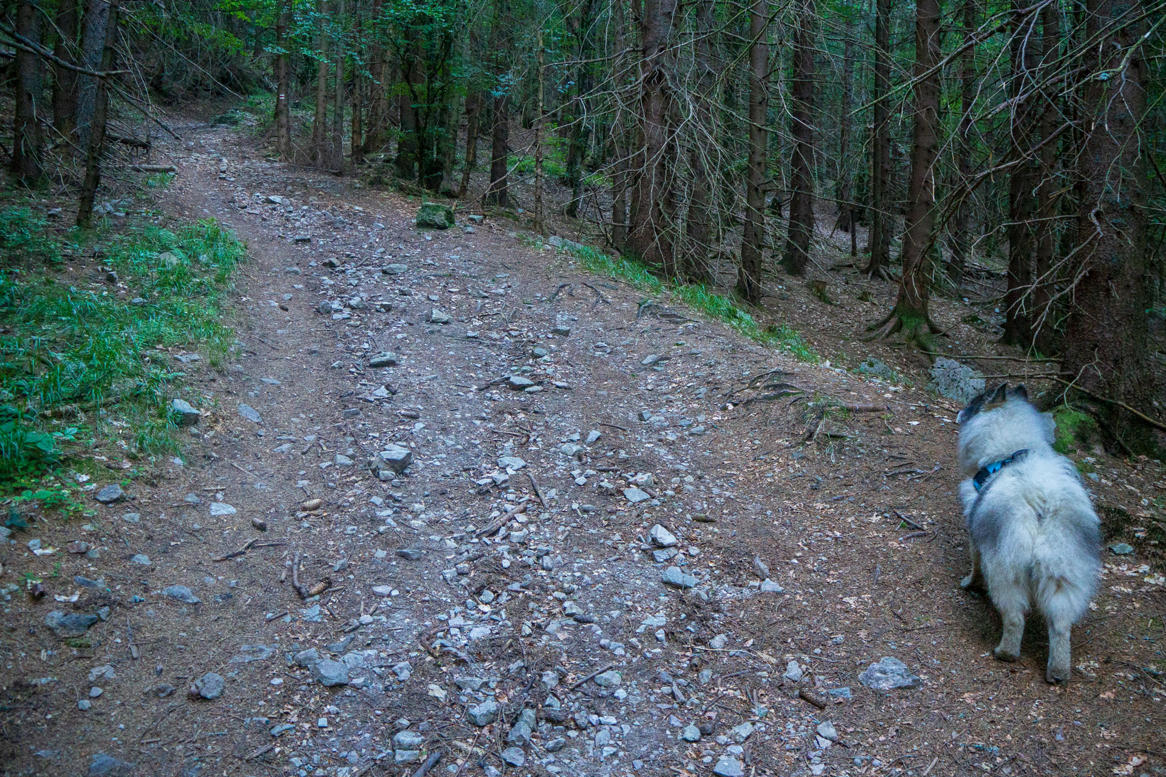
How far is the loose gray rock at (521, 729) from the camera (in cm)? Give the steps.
Edge pixels: (533, 710), (514, 744)
Actual span ~ 19.7 cm
Apparent span = sqrt((533 - 514)**2 + (744 - 710)**2) = 39 px
Focal length ~ 690 px
Depth = focal length * actual span / apparent span = 690 * 19.7 / 39 = 348.5 cm
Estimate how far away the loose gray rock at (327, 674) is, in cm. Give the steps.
Edge pixels: (311, 672), (348, 672)
Actual span ~ 19.9 cm
Apparent span = 348 - 311 = 37 px
Depth = focal length * actual span / apparent span = 690 * 19.9 / 37 = 371.1 cm
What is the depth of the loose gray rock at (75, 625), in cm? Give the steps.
Edge pixels: (45, 616), (98, 620)
Actual span ~ 27.9 cm
Apparent span = sqrt((98 - 45)**2 + (620 - 616)**2) = 53 px
Depth = focal length * actual span / apparent span = 690 * 27.9 / 53 = 363.2 cm
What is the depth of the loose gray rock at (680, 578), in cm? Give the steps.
Edge pixels: (662, 572), (696, 583)
Actual span ~ 24.0 cm
Apparent span = sqrt((696 - 662)**2 + (583 - 572)**2) = 36 px
Depth = focal length * actual span / apparent span = 690 * 24.0 / 36 = 460.0 cm
